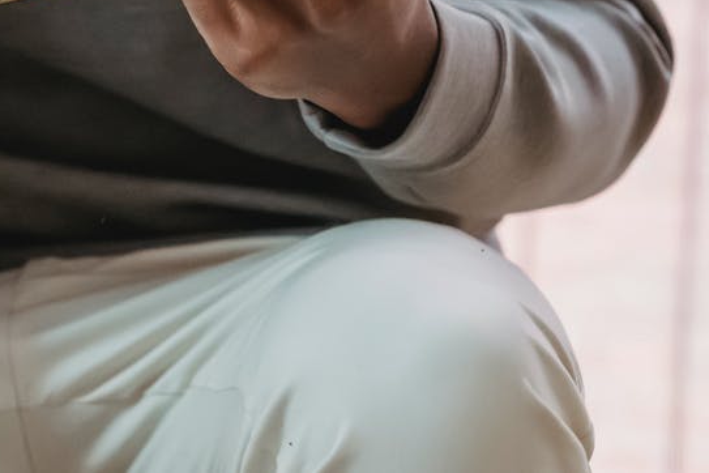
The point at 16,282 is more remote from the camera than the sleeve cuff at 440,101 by 20 centimetres.
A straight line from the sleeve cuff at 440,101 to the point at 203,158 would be 23 centimetres long.
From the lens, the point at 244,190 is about 130 centimetres away.
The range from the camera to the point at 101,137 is 133 centimetres.
